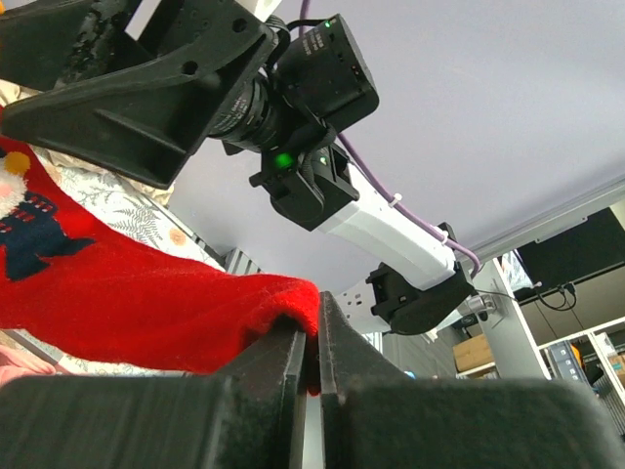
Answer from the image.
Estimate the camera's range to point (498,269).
105.4 centimetres
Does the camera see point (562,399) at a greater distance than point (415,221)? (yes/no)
no
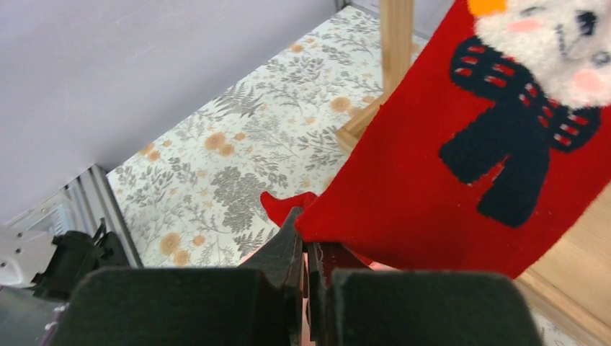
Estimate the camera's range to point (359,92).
62.0 centimetres
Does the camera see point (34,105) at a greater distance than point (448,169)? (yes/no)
yes
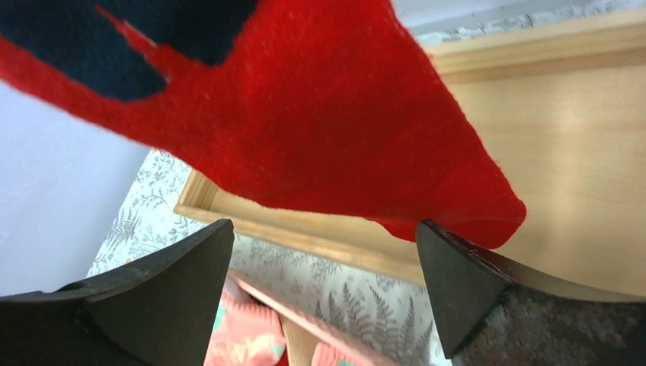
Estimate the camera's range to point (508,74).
32.4 centimetres
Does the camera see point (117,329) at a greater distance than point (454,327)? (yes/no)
no
